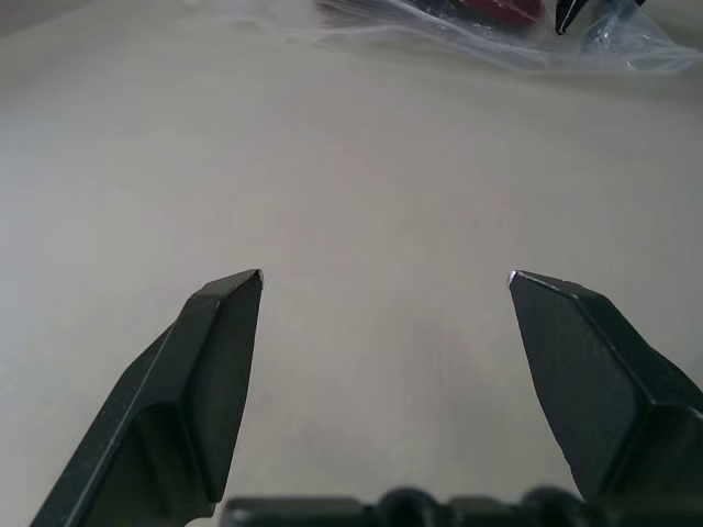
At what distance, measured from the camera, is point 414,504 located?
0.190 feet

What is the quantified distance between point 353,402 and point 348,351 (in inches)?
0.67

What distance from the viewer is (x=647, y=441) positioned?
2.39 inches

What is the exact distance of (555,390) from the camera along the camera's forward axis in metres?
0.08

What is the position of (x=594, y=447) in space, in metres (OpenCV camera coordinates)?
(0.039, 0.029, 0.069)

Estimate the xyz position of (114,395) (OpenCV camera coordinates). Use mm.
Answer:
(-34, 19, 62)

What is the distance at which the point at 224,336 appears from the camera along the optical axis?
74 mm

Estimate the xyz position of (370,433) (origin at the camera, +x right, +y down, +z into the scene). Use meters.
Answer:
(0.006, 0.049, 0.125)

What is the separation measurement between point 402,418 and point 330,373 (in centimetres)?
2.6

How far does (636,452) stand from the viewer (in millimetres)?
62

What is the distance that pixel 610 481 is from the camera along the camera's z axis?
0.215 ft

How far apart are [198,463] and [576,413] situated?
63 mm

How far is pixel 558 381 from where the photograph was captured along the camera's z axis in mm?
80

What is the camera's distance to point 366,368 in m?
0.14

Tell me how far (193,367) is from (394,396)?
0.08 m

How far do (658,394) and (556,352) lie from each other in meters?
0.02

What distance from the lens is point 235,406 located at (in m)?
0.08
